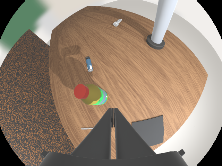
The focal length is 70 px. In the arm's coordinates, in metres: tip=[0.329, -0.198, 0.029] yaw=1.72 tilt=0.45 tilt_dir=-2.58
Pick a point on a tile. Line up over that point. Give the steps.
Tile: pixel (151, 130)
Spot straight below the gripper: (120, 107)
Offset right in the image ≈ 0.102 m
Offset up in the image ≈ -0.085 m
Image right, in the arm's axes = (cos(yaw), sin(yaw)) = (cos(1.72), sin(1.72)) = (-0.149, 0.989)
Image up, in the arm's axes = (-sin(yaw), cos(yaw)) = (-0.989, -0.149)
Move = offset right × image right + offset up × image up = 0.102 × (-0.149, 0.989) + (-0.085) × (-0.989, -0.149) = (0.069, 0.114) m
New position = tip + move = (0.329, -0.198) + (0.069, 0.114) = (0.398, -0.084) m
Length of the move = √(0.069² + 0.114²) = 0.133 m
Lined up before the move (within 0.02 m)? 0.133 ≥ 0.02, so no
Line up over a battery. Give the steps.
Battery: pixel (89, 64)
Spot straight below the gripper: (120, 107)
Offset right in the image ≈ -0.114 m
Offset up in the image ≈ 0.167 m
Image right, in the arm's axes = (cos(yaw), sin(yaw)) = (cos(1.72), sin(1.72)) = (-0.149, 0.989)
Image up, in the arm's axes = (-sin(yaw), cos(yaw)) = (-0.989, -0.149)
Move = offset right × image right + offset up × image up = -0.114 × (-0.149, 0.989) + 0.167 × (-0.989, -0.149) = (-0.148, -0.138) m
New position = tip + move = (0.329, -0.198) + (-0.148, -0.138) = (0.181, -0.336) m
Length of the move = √((-0.148)² + (-0.138)²) = 0.202 m
Lined up before the move (within 0.02 m)? 0.202 ≥ 0.02, so no
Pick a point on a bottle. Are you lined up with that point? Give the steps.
Bottle: pixel (91, 94)
Spot straight below the gripper: (120, 107)
Offset right in the image ≈ -0.051 m
Offset up in the image ≈ 0.033 m
Image right, in the arm's axes = (cos(yaw), sin(yaw)) = (cos(1.72), sin(1.72)) = (-0.149, 0.989)
Image up, in the arm's axes = (-sin(yaw), cos(yaw)) = (-0.989, -0.149)
Move = offset right × image right + offset up × image up = -0.051 × (-0.149, 0.989) + 0.033 × (-0.989, -0.149) = (-0.025, -0.055) m
New position = tip + move = (0.329, -0.198) + (-0.025, -0.055) = (0.304, -0.253) m
Length of the move = √((-0.025)² + (-0.055)²) = 0.060 m
Lined up (within 0.02 m)? 0.060 ≥ 0.02, so no
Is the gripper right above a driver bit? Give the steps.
Driver bit: pixel (87, 128)
Spot straight below the gripper: (120, 107)
Offset right in the image ≈ -0.122 m
Offset up in the image ≈ -0.084 m
Image right, in the arm's axes = (cos(yaw), sin(yaw)) = (cos(1.72), sin(1.72)) = (-0.149, 0.989)
Image up, in the arm's axes = (-sin(yaw), cos(yaw)) = (-0.989, -0.149)
Move = offset right × image right + offset up × image up = -0.122 × (-0.149, 0.989) + (-0.084) × (-0.989, -0.149) = (0.101, -0.108) m
New position = tip + move = (0.329, -0.198) + (0.101, -0.108) = (0.430, -0.306) m
Length of the move = √(0.101² + (-0.108)²) = 0.148 m
Lined up (within 0.02 m)? 0.148 ≥ 0.02, so no
